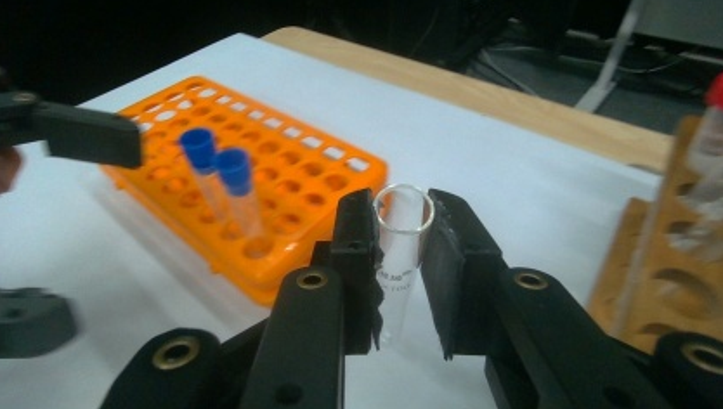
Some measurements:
So how far away from us is pixel <73, 323> in this picture? Give it in m. Reply in plain English.
The camera is 0.118 m from pixel <73, 323>.
From the camera, how far is pixel <181, 21>? Give it in m. Reply in plain English.
That's 1.081 m.
Work out whether pixel <585, 250> or pixel <633, 168> is the more distant one. Reply in plain English.
It's pixel <633, 168>.
